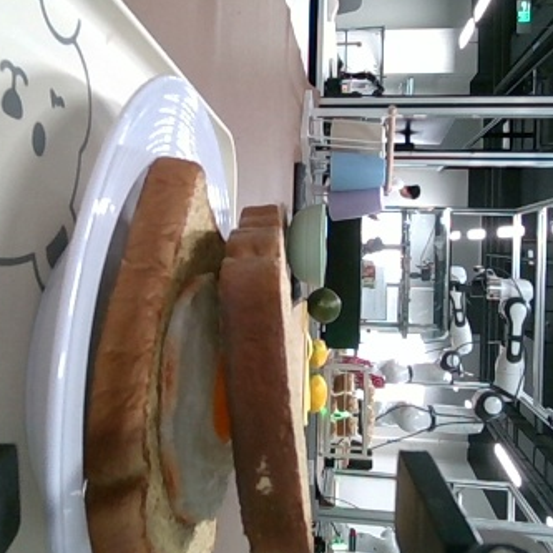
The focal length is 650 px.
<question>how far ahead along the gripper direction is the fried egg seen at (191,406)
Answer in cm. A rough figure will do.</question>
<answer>5</answer>
